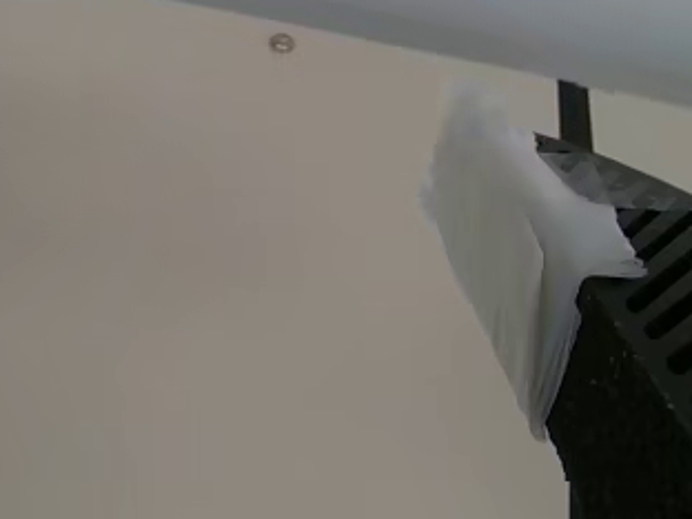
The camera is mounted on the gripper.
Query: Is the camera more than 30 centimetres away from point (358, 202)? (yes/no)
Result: yes
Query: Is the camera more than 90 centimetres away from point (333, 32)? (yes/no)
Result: no
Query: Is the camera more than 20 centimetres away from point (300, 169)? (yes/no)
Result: yes
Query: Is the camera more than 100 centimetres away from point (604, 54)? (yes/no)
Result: no
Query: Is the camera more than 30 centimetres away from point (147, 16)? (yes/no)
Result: yes
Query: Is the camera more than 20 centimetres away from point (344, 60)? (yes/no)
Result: yes
